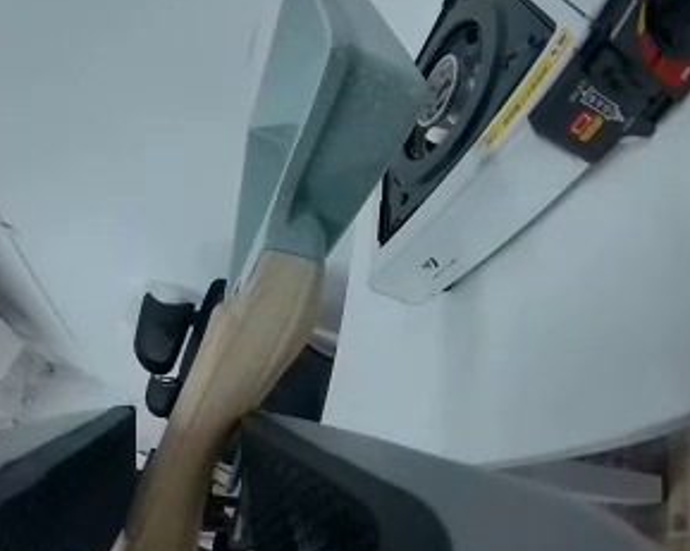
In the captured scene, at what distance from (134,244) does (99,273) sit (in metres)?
0.509

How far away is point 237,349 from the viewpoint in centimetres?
10.7

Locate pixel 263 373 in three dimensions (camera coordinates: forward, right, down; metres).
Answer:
(0.110, -0.024, 0.031)

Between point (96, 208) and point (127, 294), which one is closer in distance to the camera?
point (96, 208)

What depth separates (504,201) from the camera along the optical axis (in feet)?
0.849

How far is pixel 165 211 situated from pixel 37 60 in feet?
2.019

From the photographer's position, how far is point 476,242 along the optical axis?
0.294m

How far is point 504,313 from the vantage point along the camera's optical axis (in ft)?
0.972

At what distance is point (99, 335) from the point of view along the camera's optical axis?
2.419 meters

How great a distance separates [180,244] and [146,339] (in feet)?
1.243

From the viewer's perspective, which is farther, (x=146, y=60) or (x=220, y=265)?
(x=220, y=265)

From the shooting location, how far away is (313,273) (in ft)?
0.374

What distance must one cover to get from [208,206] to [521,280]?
0.923 metres

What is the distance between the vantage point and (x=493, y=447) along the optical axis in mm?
253

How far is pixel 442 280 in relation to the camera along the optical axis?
0.338 m

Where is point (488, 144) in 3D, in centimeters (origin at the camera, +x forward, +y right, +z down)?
(23.1, 9.3, -7.8)

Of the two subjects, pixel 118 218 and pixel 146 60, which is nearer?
pixel 146 60

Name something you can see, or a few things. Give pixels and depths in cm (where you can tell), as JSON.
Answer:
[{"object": "handle", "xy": [220, 394], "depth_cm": 10.5}, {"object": "pan", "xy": [318, 118]}]
